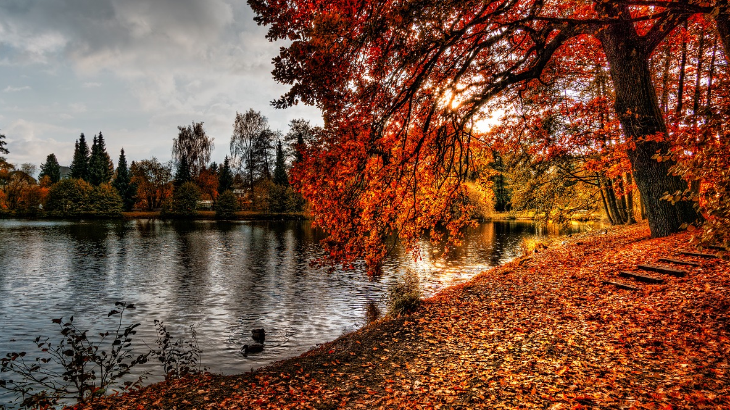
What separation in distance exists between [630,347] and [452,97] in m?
5.01

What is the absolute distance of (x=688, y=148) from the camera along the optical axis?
3910 mm

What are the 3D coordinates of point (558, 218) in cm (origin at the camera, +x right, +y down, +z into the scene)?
(916, 65, 1698)

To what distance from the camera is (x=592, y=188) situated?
21029mm

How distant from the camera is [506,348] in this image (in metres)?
5.83

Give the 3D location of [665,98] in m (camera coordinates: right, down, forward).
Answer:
(13.16, -4.68, 15.82)

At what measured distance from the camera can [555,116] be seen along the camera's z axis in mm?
14622

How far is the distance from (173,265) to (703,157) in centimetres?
2149

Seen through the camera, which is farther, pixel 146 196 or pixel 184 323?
pixel 146 196

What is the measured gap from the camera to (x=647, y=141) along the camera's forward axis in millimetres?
8758

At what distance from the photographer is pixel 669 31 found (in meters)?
8.17

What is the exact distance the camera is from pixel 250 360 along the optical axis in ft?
27.9

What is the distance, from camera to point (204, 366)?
811 cm

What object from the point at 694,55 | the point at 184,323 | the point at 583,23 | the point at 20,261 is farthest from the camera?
the point at 20,261

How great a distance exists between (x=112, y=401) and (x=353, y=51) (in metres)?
7.30

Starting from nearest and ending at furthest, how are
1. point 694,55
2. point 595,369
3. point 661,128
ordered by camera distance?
point 595,369, point 661,128, point 694,55

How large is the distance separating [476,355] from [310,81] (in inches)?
219

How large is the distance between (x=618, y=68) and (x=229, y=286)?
1542 centimetres

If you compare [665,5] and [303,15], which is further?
[303,15]

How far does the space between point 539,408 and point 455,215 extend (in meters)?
6.28

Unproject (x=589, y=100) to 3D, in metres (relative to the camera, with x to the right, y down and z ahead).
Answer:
(10.16, -4.75, 16.24)

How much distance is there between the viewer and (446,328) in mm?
7516

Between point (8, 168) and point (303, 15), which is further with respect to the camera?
point (8, 168)
